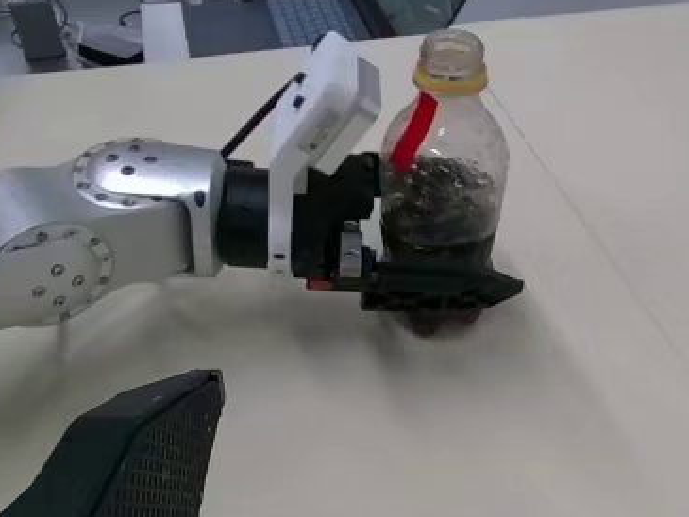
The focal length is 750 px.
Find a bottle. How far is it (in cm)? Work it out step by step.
Position in the image: (444, 163)
Opposite edges: (445, 31), (445, 259)
Size in the image = 259 - 31 = 228 px
Physical size ≈ 10.9 cm
Distance = focal length * physical size / size in the image = 750 * 10.9 / 228 = 35.9 cm
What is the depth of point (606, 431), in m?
0.360
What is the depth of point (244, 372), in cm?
38.2
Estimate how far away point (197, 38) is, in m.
0.984
